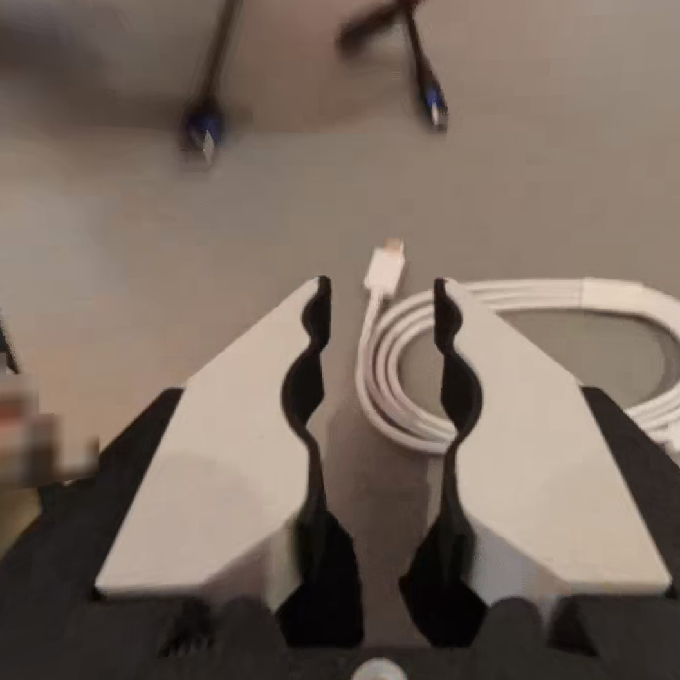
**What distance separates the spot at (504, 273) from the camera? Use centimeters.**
The camera is 19.2 cm from the spot at (504, 273).

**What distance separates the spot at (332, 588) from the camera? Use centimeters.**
The camera is 16.3 cm from the spot at (332, 588).

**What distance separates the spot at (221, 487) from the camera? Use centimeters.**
The camera is 7.7 cm from the spot at (221, 487).

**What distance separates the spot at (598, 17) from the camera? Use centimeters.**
The camera is 22.8 cm from the spot at (598, 17).

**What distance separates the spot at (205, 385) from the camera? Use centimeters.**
The camera is 9.7 cm from the spot at (205, 385).

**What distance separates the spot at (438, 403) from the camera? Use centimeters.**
The camera is 17.8 cm from the spot at (438, 403).

